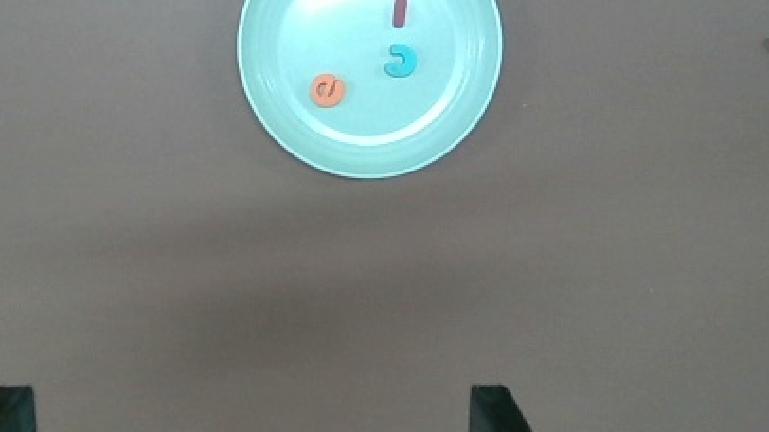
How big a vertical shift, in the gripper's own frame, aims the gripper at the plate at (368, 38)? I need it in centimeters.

up 9.2cm

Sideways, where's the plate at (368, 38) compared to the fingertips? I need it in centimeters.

right 6.1cm

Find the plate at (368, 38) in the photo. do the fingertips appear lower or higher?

lower

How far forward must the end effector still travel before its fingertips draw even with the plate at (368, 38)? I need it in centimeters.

about 41.0cm

